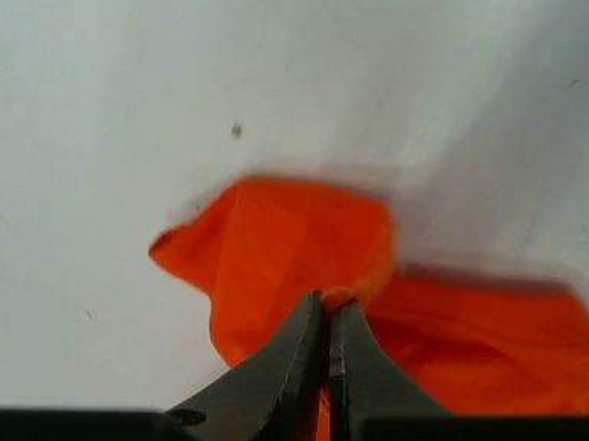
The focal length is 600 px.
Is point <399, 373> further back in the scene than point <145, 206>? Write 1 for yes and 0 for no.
0
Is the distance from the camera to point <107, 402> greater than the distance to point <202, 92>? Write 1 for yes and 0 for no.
1
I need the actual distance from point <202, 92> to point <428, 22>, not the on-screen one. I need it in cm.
11.3 cm
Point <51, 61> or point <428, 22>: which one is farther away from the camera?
point <51, 61>
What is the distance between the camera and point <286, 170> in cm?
28.1 cm
